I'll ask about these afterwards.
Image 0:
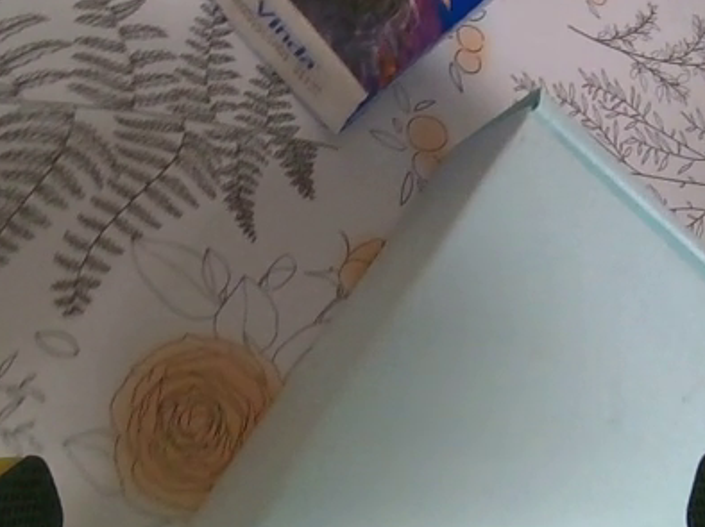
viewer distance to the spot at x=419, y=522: 5 inches
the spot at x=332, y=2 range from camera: 6 inches
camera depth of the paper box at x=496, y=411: 5 inches
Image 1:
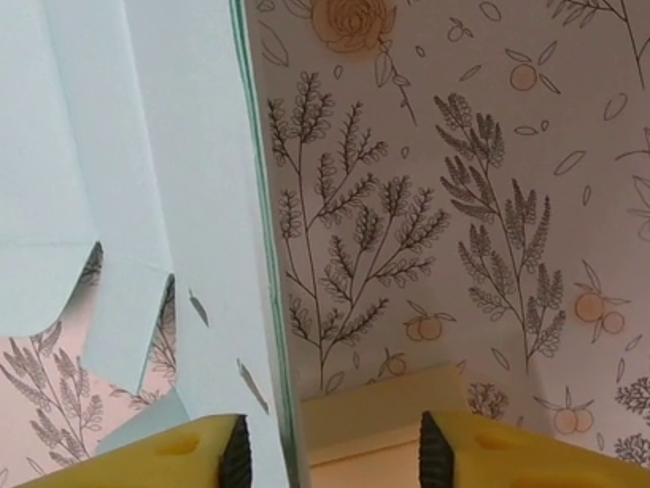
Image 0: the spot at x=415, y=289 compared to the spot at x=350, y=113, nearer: The spot at x=415, y=289
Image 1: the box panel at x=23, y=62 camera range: 9 inches
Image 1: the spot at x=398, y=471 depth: 8 inches
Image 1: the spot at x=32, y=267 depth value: 10 inches
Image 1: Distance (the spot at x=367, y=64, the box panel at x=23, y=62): 5 inches
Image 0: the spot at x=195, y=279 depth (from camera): 7 inches
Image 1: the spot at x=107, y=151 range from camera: 9 inches
